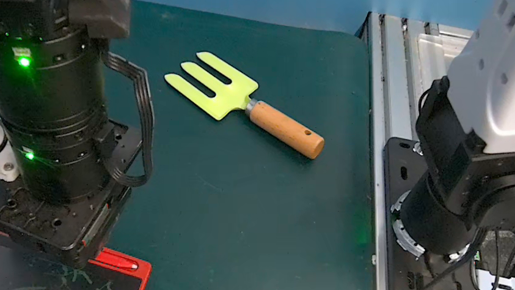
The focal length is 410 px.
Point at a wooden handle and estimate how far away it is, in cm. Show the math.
Location: (269, 117)
Edges: (248, 106), (321, 151)
Size in the image = sqrt((321 - 248)**2 + (151 - 106)**2) = 86 px
True size ~ 8.5 cm
Distance = focal length * true size / size in the image = 410 * 8.5 / 86 = 40.5 cm
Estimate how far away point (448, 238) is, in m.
0.323
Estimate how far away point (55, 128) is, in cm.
20.3
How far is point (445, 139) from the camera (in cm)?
27.2
